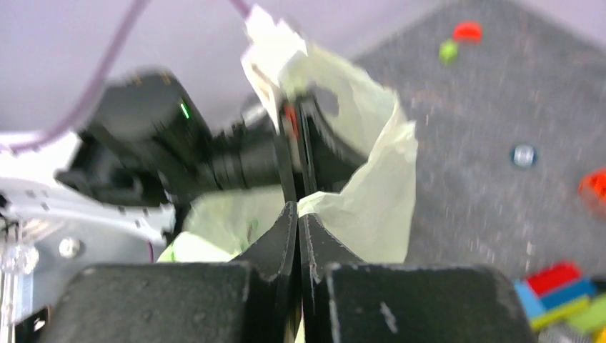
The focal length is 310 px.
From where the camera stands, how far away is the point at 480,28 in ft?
2.098

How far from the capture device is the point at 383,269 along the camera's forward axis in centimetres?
3.4

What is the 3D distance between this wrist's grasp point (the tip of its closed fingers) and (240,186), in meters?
0.122

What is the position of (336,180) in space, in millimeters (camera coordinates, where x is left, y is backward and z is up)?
(-31, -273, -7)

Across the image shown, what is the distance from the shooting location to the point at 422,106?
596mm

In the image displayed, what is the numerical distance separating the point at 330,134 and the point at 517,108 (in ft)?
1.540

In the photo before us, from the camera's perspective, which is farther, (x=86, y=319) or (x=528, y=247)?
(x=528, y=247)

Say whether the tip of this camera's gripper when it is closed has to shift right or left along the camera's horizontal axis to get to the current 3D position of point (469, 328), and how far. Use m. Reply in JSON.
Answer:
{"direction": "right", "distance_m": 0.017}

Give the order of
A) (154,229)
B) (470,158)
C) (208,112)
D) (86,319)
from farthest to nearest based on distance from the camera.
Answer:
(208,112) > (470,158) > (154,229) > (86,319)

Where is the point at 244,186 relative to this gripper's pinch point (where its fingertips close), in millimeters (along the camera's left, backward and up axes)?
(47, -112, 6)

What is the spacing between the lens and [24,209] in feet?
1.239

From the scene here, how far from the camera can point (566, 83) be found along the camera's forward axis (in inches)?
21.07

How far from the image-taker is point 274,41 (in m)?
0.218

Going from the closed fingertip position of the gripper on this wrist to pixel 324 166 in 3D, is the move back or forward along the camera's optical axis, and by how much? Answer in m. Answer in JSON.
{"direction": "forward", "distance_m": 0.111}

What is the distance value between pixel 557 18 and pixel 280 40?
670 mm

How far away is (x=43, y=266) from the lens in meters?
0.678

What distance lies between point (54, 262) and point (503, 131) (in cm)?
94.5

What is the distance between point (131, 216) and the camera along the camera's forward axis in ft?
1.344

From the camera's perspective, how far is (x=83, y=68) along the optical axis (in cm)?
54.1

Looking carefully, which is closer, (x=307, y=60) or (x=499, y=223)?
(x=307, y=60)

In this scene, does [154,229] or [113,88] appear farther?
[154,229]

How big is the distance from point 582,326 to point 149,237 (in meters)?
0.569

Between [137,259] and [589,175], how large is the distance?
79.9 centimetres

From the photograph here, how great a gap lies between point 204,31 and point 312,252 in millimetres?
611

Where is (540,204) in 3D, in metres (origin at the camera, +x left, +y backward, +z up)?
(-0.362, -0.463, -0.047)

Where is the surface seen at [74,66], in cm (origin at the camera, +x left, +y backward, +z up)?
(39.3, -53.0, 18.5)

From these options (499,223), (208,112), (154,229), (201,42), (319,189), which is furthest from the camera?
(208,112)
